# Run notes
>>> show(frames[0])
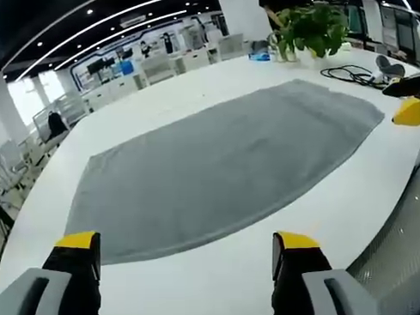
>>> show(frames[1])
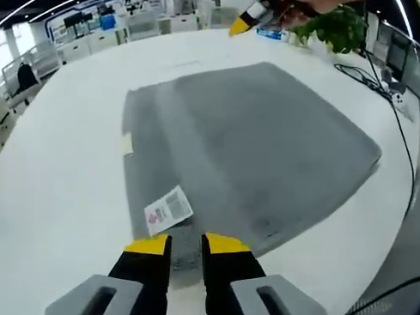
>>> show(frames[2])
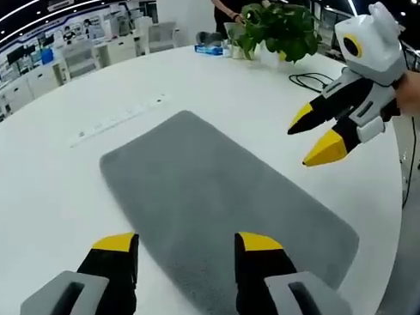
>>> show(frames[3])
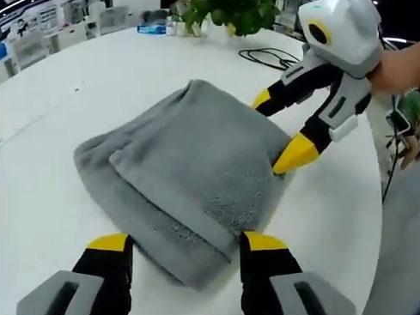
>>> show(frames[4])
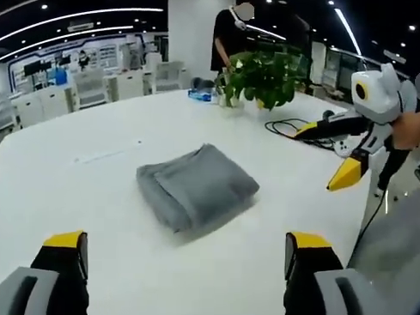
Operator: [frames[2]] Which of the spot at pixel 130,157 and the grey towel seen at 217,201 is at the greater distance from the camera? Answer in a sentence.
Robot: For the spot at pixel 130,157 versus the grey towel seen at 217,201, the deeper object is the spot at pixel 130,157.
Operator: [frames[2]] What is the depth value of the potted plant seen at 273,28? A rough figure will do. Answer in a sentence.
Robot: Seen from the camera, the potted plant seen at 273,28 lies at a depth of 51 cm.
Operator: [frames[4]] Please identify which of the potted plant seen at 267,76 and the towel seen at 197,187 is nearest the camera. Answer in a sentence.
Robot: In the depth comparison of the potted plant seen at 267,76 and the towel seen at 197,187, the closer one is the towel.
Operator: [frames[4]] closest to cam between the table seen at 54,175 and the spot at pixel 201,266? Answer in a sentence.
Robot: Looking at the table seen at 54,175 and the spot at pixel 201,266, the camera sits closer to the spot at pixel 201,266.
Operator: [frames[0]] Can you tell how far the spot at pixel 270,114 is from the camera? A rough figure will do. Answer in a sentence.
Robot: The depth of the spot at pixel 270,114 is 39 cm.
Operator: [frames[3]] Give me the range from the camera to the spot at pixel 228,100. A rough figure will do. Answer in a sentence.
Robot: The picture puts the spot at pixel 228,100 at a depth of 21 cm.
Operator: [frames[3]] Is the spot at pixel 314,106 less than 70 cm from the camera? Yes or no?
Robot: yes
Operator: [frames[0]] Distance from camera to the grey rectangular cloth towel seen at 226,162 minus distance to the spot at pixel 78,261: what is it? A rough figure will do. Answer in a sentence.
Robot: The distance from the camera to the grey rectangular cloth towel seen at 226,162 minus the distance to the spot at pixel 78,261 comes out to 23 cm.
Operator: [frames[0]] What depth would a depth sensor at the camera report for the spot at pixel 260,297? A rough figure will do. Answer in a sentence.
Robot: Measured from the camera, the spot at pixel 260,297 is 13 cm away.
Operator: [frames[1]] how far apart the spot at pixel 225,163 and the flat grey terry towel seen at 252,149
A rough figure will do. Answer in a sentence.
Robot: As the crow flies, the spot at pixel 225,163 to the flat grey terry towel seen at 252,149 is 4 cm.
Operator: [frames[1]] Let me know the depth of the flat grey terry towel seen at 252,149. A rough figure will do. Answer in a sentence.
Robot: The camera sees the flat grey terry towel seen at 252,149 at a depth of 23 cm.
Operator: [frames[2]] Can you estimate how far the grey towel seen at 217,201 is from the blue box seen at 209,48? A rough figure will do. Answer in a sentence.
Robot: Going straight from the blue box seen at 209,48 to the grey towel seen at 217,201 covers 82 cm.
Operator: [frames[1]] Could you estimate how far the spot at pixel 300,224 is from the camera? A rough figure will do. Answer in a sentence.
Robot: The camera is separated from the spot at pixel 300,224 by 16 cm.
